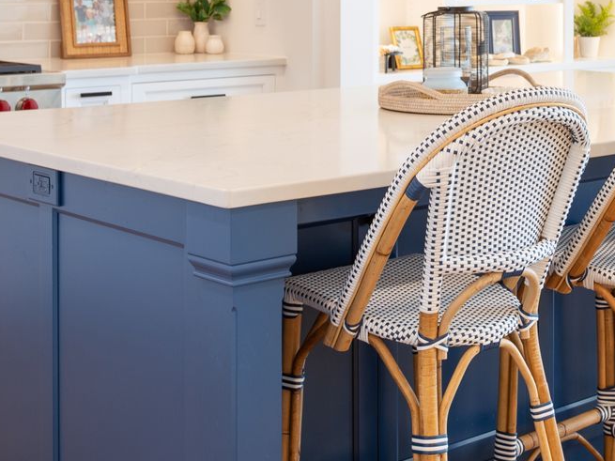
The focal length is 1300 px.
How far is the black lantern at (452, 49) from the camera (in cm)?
360.0
